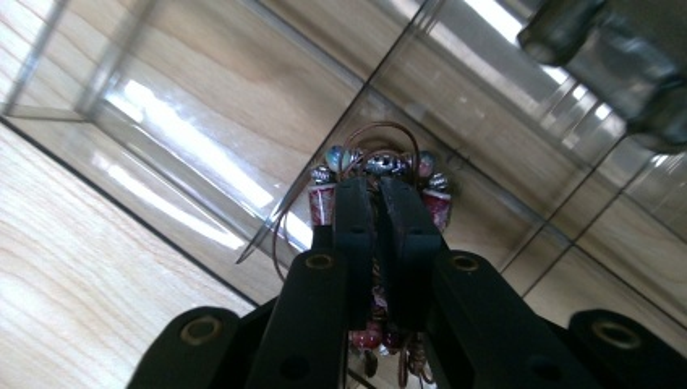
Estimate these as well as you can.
| the point at <133, 287> to the point at <253, 86> straight line (centimeters) | 8.6 |
| the point at <219, 120> range from camera (centimeters) | 11.9 |
| line length the point at <153, 269> to the point at <219, 120> (centimeters) | 6.0 |
